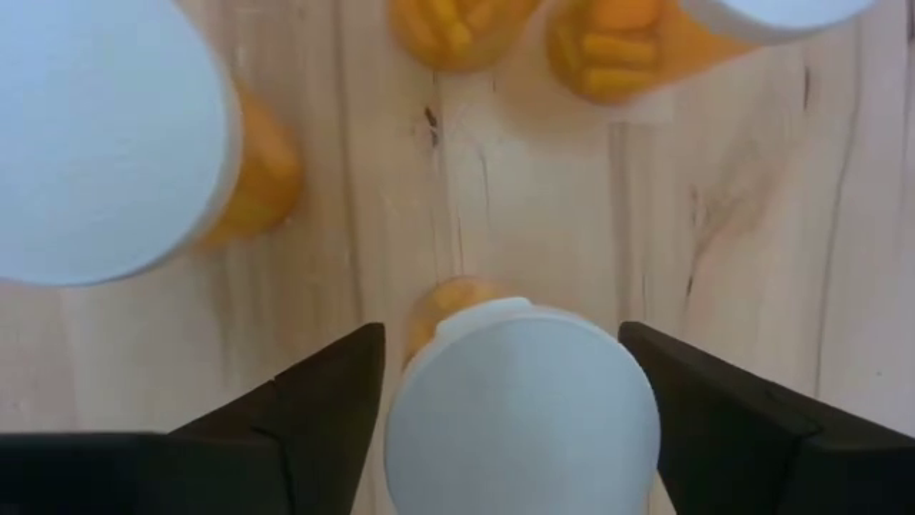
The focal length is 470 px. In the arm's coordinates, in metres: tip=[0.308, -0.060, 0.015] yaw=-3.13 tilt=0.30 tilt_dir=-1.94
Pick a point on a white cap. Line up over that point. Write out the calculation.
White cap: pixel (522, 437)
Where the gripper would land: (503, 338)
Error right in the picture: about -0.004 m
Error up in the picture: about -0.006 m
Picture right, in the arm's axes = (cos(yaw), sin(yaw)) = (cos(-3.13), sin(-3.13)) = (-1.000, -0.012)
Picture up, in the arm's axes = (-sin(yaw), cos(yaw)) = (0.012, -1.000)
Move = error right * picture right + error up * picture up = -0.004 * (-1.000, -0.012) + (-0.006) * (0.012, -1.000) = (0.004, 0.006) m
Goal = tip + move = (0.308, -0.060) + (0.004, 0.006) = (0.312, -0.054) m
Distance to move = sqrt(0.004^2 + 0.006^2) = 0.007 m
Lined up before the move (within 0.02 m)? 0.007 < 0.02, so yes
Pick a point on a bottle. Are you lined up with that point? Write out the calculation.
Bottle: pixel (455, 33)
Where the gripper would land: (503, 338)
Error right in the picture: about -0.009 m
Error up in the picture: about 0.075 m
Picture right, in the arm's axes = (cos(yaw), sin(yaw)) = (cos(-3.13), sin(-3.13)) = (-1.000, -0.012)
Picture up, in the arm's axes = (-sin(yaw), cos(yaw)) = (0.012, -1.000)
Move = error right * picture right + error up * picture up = -0.009 * (-1.000, -0.012) + 0.075 * (0.012, -1.000) = (0.010, -0.075) m
Goal = tip + move = (0.308, -0.060) + (0.010, -0.075) = (0.318, -0.135) m
Distance to move = sqrt(0.010^2 + (-0.075)^2) = 0.076 m
Lined up (within 0.02 m)? 0.076 >= 0.02, so no
